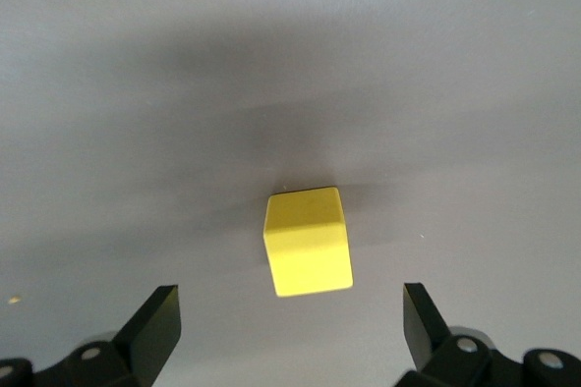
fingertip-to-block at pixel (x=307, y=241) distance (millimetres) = 68
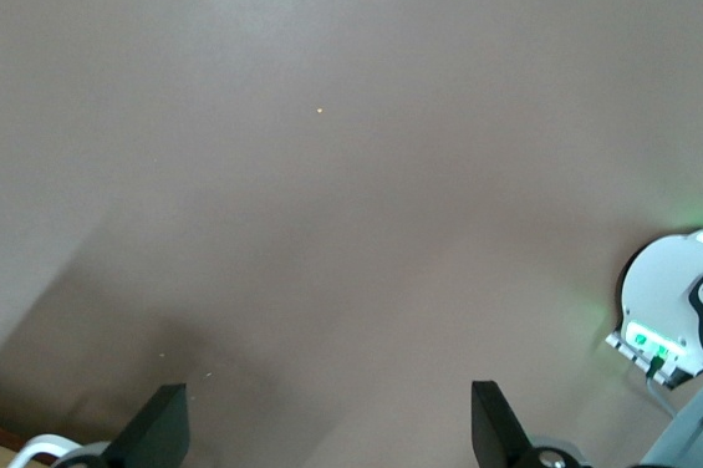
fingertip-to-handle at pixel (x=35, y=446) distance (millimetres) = 333
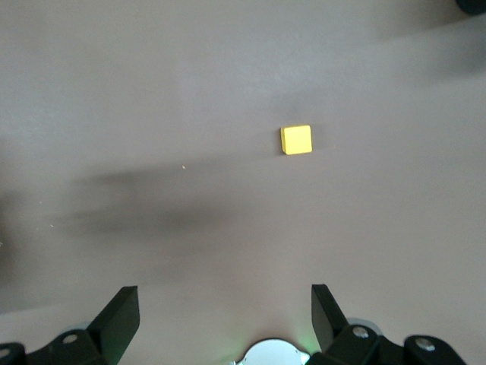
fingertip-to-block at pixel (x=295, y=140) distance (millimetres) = 425
